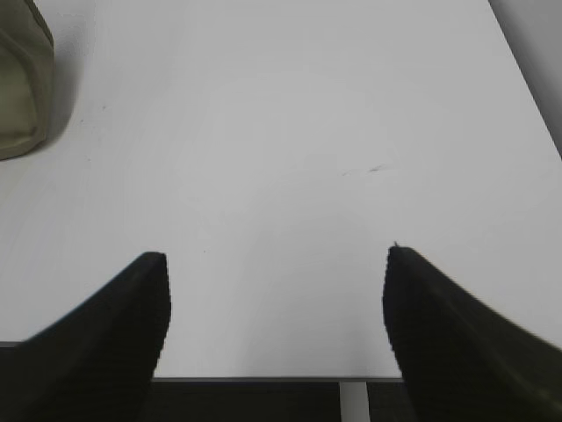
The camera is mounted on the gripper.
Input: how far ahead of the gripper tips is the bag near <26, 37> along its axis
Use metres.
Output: 0.226 m
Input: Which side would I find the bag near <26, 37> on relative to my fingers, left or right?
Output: Left
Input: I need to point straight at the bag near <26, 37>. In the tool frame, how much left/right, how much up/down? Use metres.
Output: 0.171 m to the left / 0.048 m up
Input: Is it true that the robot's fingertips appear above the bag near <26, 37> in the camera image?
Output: No
